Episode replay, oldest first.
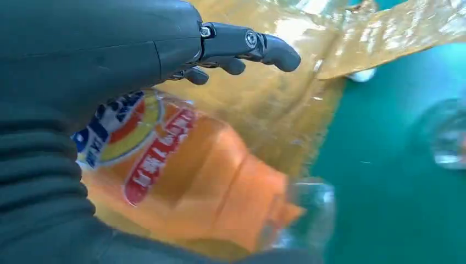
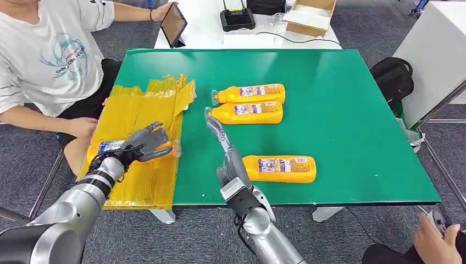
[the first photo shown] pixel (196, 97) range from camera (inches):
8.9
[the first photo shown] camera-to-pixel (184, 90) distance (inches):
8.9
